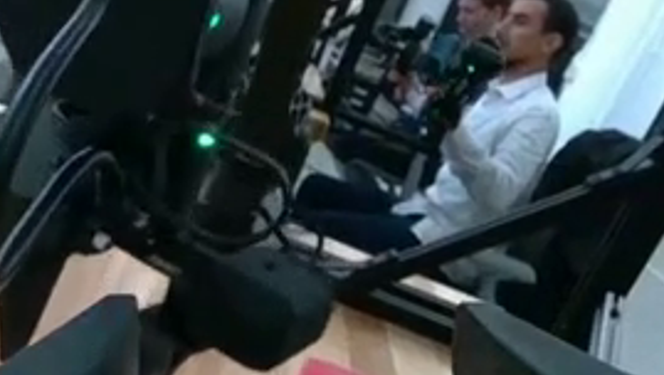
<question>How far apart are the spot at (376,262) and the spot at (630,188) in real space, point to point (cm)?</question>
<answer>24.1</answer>
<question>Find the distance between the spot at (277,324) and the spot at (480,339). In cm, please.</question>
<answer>19.0</answer>
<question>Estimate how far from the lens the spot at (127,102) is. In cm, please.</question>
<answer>21.8</answer>
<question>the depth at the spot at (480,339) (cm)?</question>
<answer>10.0</answer>
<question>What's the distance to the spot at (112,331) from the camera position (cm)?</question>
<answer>9.0</answer>
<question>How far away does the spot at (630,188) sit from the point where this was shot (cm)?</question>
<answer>76.4</answer>
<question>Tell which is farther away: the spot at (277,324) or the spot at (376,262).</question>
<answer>spot at (376,262)</answer>
